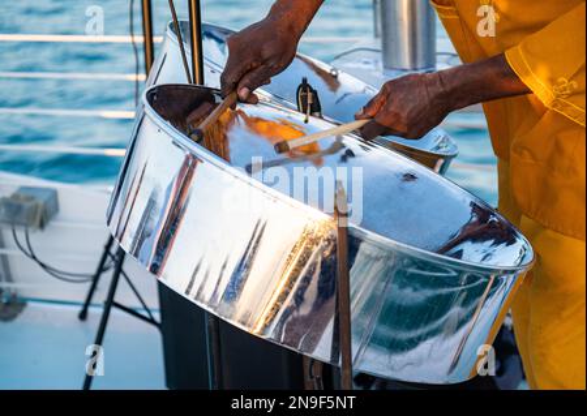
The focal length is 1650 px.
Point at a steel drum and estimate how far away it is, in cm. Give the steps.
Location: (287, 237)
Endpoints: (127, 163), (502, 312)
Apparent size = sqrt((502 - 127)^2 + (312 - 163)^2) = 404 px
Actual size: about 55.0 cm
Distance = focal length * actual size / apparent size = 1650 * 55.0 / 404 = 224.6 cm
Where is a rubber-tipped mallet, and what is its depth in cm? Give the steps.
Location: (318, 136)
Endpoints: (275, 149), (369, 120)
Apparent size = sqrt((369 - 275)^2 + (149 - 120)^2) = 98 px
Actual size: about 13.8 cm
Distance = focal length * actual size / apparent size = 1650 * 13.8 / 98 = 232.3 cm
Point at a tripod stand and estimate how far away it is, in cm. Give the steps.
Location: (111, 297)
Endpoints: (89, 389), (112, 237)
Apparent size = sqrt((112 - 89)^2 + (389 - 237)^2) = 154 px
Actual size: about 30.8 cm
Distance = focal length * actual size / apparent size = 1650 * 30.8 / 154 = 330.0 cm
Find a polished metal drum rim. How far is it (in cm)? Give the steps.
Location: (307, 209)
Endpoints: (146, 115), (530, 264)
Apparent size = sqrt((530 - 146)^2 + (264 - 115)^2) = 412 px
Actual size: about 56.0 cm
Distance = focal length * actual size / apparent size = 1650 * 56.0 / 412 = 224.3 cm
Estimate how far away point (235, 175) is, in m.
2.181
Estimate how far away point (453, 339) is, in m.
2.252
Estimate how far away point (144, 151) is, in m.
2.318
